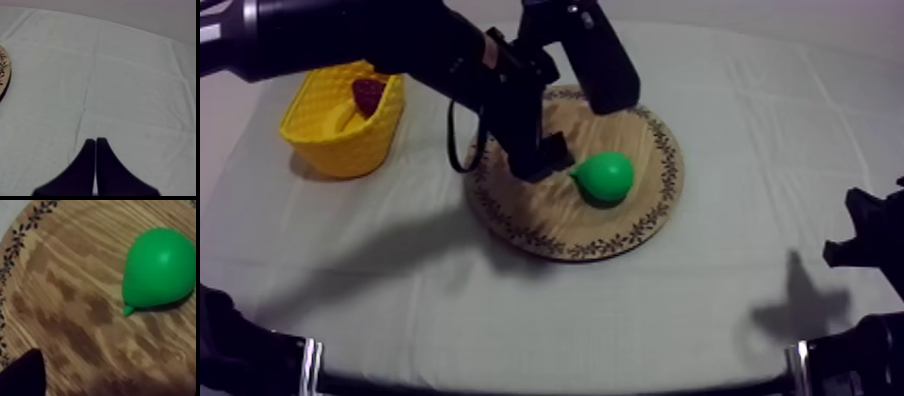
Input: What's nearer the camera in this picture, the pear at <161, 268> or pixel <174, 377>? Reply in plain English.
Output: Looks like the pear at <161, 268>.
Input: What's nearer the camera in this picture, the board at <66, 318> or pixel <188, 379>? Reply in plain English.
Output: Looks like pixel <188, 379>.
Input: What's nearer the camera in this picture, pixel <9, 204> or pixel <154, 377>? Reply in plain English.
Output: Looks like pixel <154, 377>.
Input: What's the camera depth reading for pixel <78, 329>? [millimetres] Roughly is fine. Reply in plain English.
Output: I'd estimate 331mm.
Input: How far does pixel <50, 384> lie from the point of view of this shot? [millimetres] Roughly is fine. Reply in plain English.
Output: Looks like 333mm.
Input: I'm checking: pixel <4, 338> further than 500mm from the camera? Answer yes or no.
Output: no
